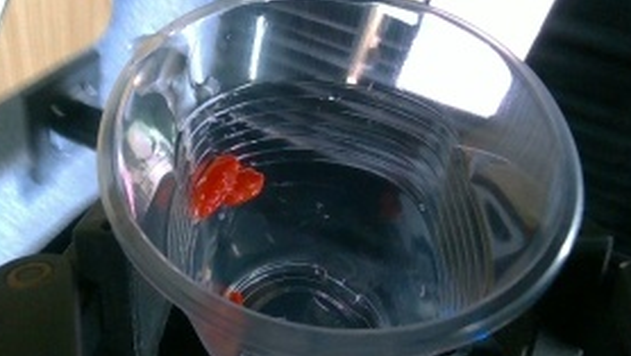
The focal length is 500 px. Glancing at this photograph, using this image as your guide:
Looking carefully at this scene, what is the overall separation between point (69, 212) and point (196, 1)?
0.954 meters

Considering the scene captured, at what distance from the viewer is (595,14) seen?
180.6 centimetres

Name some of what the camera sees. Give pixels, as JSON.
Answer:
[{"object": "cup", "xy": [341, 196]}]

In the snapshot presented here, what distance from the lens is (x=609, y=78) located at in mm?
1918

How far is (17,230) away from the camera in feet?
4.329

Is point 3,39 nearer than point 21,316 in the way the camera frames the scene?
No

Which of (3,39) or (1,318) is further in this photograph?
(3,39)

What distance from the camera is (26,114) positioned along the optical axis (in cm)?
119.1

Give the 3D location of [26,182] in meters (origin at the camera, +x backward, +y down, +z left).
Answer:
(-1.280, 0.014, 0.795)

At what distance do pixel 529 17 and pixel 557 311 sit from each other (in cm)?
175.1

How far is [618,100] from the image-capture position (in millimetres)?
1960

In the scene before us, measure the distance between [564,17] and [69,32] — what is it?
1.877 meters

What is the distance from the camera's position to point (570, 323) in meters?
0.079

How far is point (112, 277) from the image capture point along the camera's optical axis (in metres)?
0.071

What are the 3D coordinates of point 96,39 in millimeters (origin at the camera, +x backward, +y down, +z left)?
(-405, -120, 189)

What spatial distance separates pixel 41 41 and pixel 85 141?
43.61 inches

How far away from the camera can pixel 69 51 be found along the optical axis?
37.5cm
